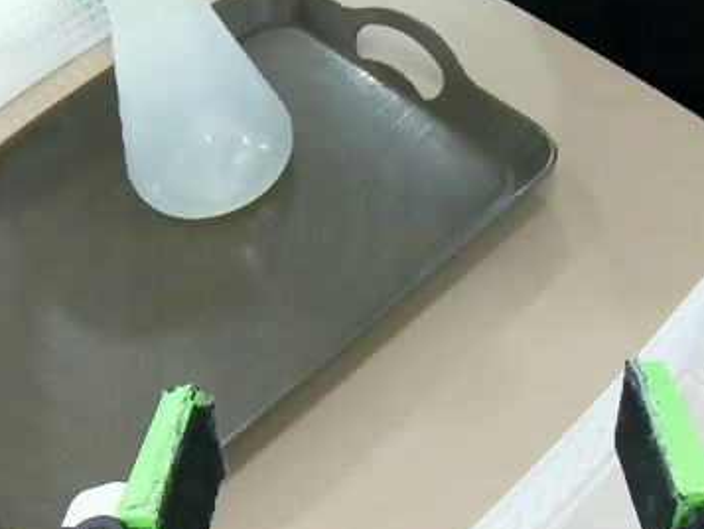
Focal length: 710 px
range the surface at column 330, row 397 to the dark brown tray @ column 70, row 310	0.166 metres
farther-by the surface at column 8, row 105 vs the dark brown tray @ column 70, row 310	0.119 metres
the surface at column 588, row 91 depth	0.448 metres
the surface at column 330, row 397 depth (from camera)	0.359 metres
Euclidean the surface at column 377, row 269–the surface at column 639, row 247	0.148 metres
deeper of the surface at column 639, row 247 and the surface at column 56, row 220	The surface at column 56, row 220
depth to the surface at column 377, row 269	0.390 metres
camera depth of the surface at column 231, row 121	0.387 metres
